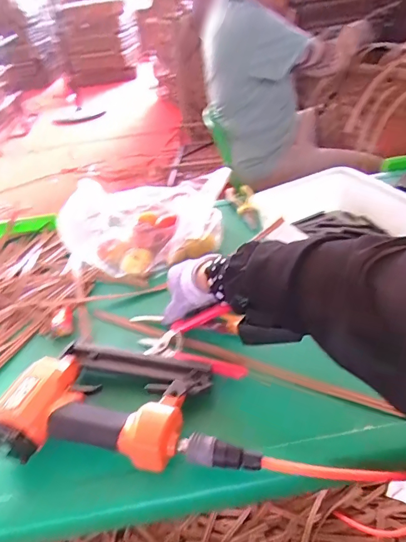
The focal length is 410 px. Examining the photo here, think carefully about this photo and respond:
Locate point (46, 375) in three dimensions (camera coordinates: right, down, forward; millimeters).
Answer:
(-179, 119, 473)

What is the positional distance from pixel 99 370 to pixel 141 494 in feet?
0.51

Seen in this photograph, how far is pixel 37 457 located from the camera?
1.481 feet

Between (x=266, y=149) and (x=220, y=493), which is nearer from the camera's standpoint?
(x=220, y=493)

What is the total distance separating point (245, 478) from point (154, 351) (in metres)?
0.20

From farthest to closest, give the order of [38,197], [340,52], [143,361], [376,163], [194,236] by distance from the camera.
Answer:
1. [38,197]
2. [376,163]
3. [340,52]
4. [194,236]
5. [143,361]

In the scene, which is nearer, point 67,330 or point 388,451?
point 388,451

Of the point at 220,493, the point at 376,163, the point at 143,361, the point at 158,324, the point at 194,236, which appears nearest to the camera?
the point at 220,493

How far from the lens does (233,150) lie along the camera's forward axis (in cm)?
139.8

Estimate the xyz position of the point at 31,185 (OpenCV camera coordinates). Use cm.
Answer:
(-87.2, -43.4, 210.3)

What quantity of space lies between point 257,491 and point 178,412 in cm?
10.9

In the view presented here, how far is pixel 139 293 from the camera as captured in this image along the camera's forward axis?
64.2 centimetres

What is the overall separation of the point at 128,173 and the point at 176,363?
183.1 centimetres

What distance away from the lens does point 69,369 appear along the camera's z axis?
491mm

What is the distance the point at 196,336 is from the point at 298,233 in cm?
21.8

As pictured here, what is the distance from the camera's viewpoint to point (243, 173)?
148.6 centimetres

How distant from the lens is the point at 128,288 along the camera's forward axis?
670 mm

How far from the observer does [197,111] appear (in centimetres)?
243.9

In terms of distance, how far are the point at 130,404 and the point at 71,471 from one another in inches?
3.77

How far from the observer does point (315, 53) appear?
102.8 centimetres

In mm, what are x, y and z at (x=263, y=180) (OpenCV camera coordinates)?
(219, -330, 1501)

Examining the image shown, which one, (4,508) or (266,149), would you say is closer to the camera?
(4,508)

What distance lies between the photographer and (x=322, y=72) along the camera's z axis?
1103 mm
